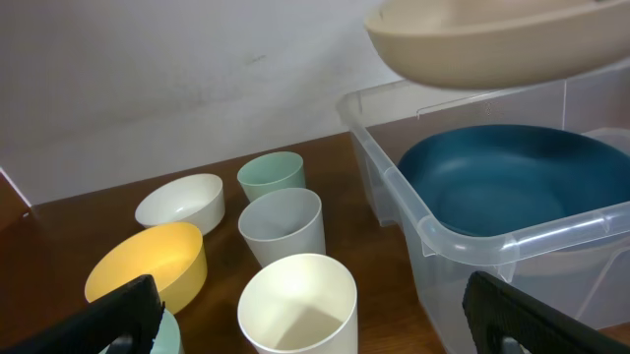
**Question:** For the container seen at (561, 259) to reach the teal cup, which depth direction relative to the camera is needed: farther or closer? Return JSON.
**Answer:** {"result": "farther"}

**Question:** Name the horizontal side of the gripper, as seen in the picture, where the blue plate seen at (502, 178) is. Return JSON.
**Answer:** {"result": "right"}

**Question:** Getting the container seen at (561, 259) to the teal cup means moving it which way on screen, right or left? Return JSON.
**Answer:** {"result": "left"}

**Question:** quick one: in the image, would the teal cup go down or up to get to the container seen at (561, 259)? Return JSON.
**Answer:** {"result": "down"}

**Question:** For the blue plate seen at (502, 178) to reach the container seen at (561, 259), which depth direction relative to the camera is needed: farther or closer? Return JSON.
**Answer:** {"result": "closer"}

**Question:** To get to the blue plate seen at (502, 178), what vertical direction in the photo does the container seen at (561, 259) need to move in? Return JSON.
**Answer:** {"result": "up"}

